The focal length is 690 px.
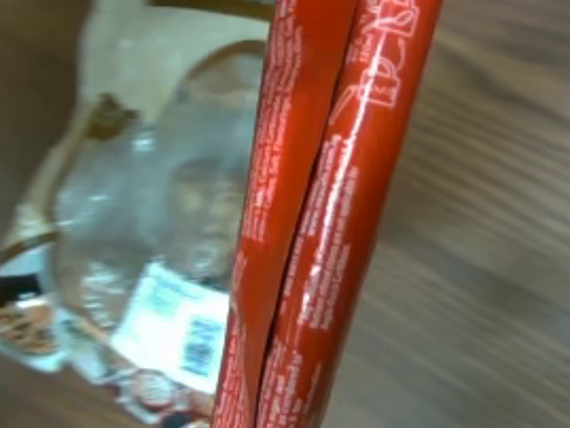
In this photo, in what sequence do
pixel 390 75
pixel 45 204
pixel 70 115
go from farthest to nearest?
1. pixel 70 115
2. pixel 45 204
3. pixel 390 75

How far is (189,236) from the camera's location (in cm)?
27.3

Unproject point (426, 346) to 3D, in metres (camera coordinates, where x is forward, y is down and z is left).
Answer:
(0.255, 0.050, -0.053)

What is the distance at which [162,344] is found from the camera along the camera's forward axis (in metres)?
0.269

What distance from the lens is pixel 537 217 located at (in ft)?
0.801

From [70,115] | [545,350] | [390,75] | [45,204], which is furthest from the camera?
[70,115]

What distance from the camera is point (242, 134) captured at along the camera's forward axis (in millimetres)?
268

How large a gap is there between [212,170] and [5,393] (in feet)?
0.544

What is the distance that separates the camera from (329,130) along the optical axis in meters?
0.083

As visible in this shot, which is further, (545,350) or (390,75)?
(545,350)

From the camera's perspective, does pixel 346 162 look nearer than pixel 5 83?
Yes

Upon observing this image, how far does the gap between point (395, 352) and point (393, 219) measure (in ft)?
0.167

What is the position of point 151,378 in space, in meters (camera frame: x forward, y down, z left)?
(0.274, 0.067, 0.054)

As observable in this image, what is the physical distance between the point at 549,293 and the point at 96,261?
0.180m

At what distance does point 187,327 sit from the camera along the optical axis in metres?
0.264

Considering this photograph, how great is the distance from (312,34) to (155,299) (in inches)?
8.04

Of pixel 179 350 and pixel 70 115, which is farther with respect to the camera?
pixel 70 115

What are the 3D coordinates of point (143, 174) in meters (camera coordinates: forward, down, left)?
(0.291, -0.016, 0.060)

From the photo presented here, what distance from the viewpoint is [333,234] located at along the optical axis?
8.3 centimetres

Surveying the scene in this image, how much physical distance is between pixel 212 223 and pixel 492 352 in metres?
0.115

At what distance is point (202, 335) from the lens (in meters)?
0.261

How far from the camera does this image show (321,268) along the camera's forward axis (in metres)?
0.083

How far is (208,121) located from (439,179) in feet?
0.304
